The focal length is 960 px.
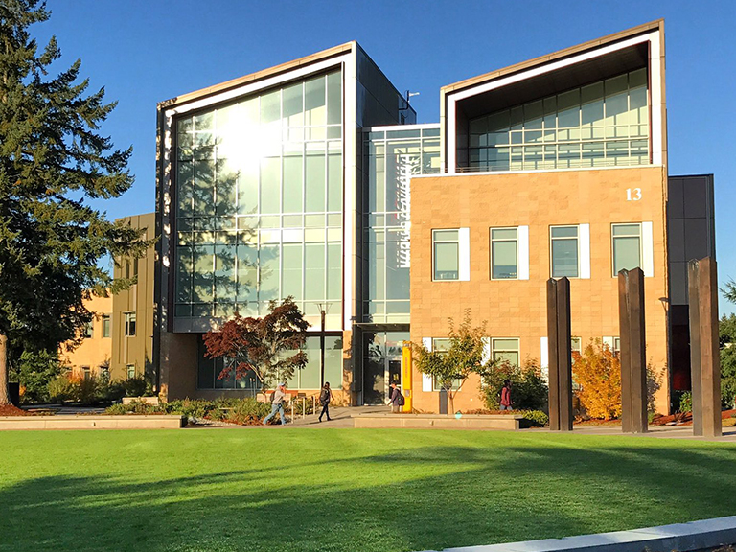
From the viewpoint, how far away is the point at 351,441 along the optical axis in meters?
22.4

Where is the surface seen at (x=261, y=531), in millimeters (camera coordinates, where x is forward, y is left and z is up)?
(9575, 1061, -2539)

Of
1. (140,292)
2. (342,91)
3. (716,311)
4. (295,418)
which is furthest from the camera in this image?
(140,292)

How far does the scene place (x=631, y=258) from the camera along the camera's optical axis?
123ft

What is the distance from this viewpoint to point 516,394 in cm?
3657

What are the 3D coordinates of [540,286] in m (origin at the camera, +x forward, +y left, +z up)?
(38.09, -6.87, -0.40)

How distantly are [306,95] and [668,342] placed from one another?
21852 mm

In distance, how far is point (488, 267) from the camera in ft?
127

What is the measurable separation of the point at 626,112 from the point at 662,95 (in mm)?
4097

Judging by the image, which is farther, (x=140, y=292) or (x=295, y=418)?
(x=140, y=292)

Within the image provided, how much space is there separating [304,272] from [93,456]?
95.5 ft

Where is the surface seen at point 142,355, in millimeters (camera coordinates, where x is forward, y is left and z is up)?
(69432, 16181, -5674)

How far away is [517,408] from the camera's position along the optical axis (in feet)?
119

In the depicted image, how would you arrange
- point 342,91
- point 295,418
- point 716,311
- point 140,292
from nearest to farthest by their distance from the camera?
point 716,311 → point 295,418 → point 342,91 → point 140,292

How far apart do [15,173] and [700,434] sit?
29910 millimetres

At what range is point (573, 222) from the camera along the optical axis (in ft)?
125

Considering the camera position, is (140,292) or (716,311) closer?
(716,311)

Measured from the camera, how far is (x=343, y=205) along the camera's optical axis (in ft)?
155

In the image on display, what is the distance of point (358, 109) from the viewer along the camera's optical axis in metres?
47.5

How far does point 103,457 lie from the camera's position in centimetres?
1860

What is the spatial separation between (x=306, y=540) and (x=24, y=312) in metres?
32.8

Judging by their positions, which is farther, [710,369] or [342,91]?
[342,91]

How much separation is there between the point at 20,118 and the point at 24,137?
1.61 meters
